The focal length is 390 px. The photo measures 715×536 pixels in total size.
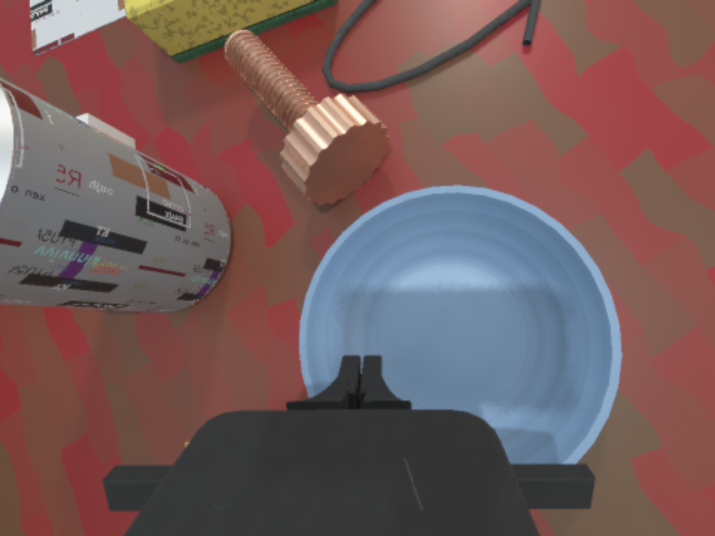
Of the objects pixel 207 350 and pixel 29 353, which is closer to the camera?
pixel 207 350

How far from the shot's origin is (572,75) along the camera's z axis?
17.9 cm

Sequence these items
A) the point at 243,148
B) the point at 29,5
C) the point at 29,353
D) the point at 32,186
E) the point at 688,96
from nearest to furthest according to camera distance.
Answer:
the point at 32,186, the point at 688,96, the point at 243,148, the point at 29,353, the point at 29,5

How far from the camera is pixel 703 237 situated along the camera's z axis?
0.503 feet

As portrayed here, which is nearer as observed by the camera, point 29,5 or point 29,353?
point 29,353

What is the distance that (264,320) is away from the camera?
0.205 m

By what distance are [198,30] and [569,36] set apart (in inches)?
7.71

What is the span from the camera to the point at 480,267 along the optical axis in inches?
6.83

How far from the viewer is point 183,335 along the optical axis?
0.713ft

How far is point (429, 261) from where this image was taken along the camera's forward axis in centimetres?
18.0

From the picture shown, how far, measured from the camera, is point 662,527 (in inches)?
5.64

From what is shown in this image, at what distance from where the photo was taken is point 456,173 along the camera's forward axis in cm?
18.8

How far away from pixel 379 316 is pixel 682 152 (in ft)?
0.498

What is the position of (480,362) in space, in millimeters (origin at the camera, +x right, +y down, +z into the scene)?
(54, 41, 168)

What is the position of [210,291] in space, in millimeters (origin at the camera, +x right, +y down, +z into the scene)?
(-78, 12, 217)

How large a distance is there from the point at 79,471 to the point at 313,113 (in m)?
0.224

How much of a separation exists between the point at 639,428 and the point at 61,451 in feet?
0.945
